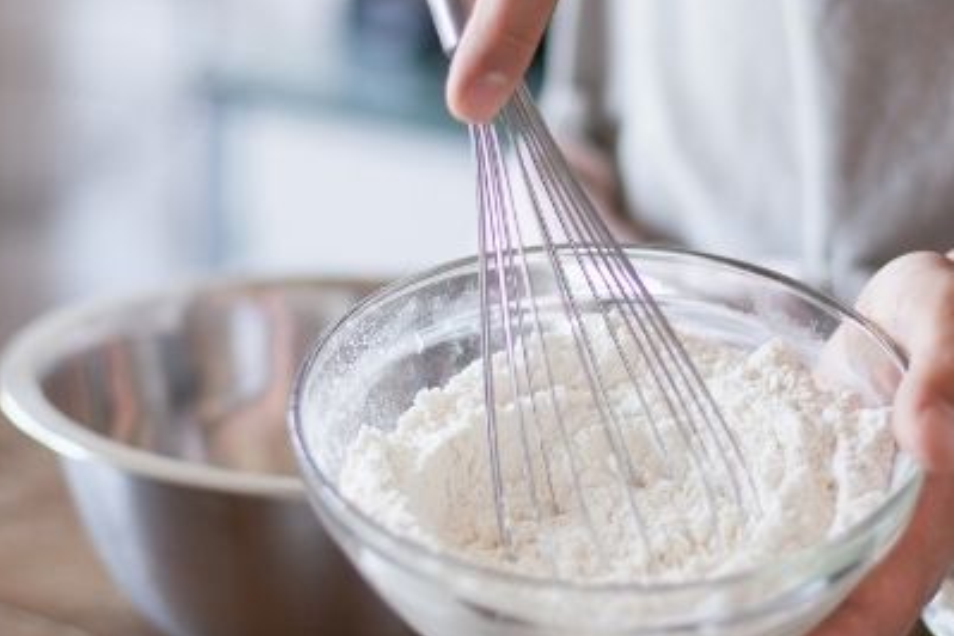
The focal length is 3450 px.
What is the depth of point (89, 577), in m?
1.295
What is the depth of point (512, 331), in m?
1.037
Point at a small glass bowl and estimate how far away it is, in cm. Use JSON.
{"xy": [558, 608], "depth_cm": 90.4}
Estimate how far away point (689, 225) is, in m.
1.459
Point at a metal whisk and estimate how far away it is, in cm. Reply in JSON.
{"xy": [579, 288], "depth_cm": 107.3}
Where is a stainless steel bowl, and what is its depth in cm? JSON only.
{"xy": [206, 474], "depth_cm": 118.0}
